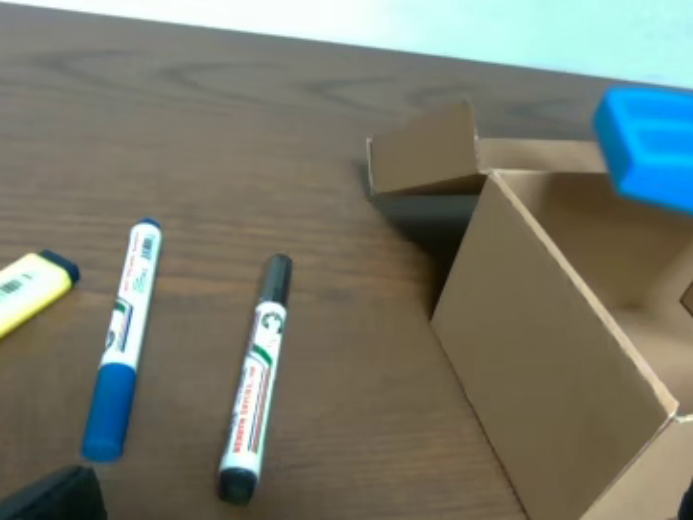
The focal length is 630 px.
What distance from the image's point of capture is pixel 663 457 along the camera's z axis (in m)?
0.207

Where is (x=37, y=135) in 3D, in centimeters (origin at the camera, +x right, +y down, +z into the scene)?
(-19.2, -7.8, 40.3)

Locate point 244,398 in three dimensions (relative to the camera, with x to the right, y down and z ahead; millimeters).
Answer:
(-42, 58, 264)

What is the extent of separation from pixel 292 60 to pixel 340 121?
0.345 feet

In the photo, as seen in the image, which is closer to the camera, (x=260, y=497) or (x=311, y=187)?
(x=260, y=497)

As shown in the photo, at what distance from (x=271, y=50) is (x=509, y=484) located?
0.436 m

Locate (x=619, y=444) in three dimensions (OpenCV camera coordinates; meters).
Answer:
(0.093, 0.063, 0.204)

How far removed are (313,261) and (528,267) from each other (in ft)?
0.487

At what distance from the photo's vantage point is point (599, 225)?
0.326 meters

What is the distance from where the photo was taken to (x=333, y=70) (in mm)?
564

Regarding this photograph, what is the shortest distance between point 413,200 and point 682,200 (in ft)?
0.754

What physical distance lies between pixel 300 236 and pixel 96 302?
121 millimetres

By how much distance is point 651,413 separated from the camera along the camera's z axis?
0.191 m

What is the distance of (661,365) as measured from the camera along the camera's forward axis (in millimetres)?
348

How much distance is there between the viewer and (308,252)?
36.7 cm

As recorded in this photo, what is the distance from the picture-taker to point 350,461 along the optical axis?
0.267 m

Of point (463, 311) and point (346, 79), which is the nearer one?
point (463, 311)

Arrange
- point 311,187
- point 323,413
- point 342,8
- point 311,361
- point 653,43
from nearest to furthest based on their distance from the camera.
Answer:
1. point 323,413
2. point 311,361
3. point 311,187
4. point 342,8
5. point 653,43

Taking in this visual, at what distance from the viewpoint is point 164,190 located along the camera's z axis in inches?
15.16

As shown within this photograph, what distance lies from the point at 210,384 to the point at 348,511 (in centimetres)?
8.4

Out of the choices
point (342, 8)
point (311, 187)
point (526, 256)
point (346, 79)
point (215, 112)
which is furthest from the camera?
point (342, 8)

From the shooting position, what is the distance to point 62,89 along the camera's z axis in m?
0.449

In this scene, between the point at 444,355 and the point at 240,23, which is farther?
the point at 240,23
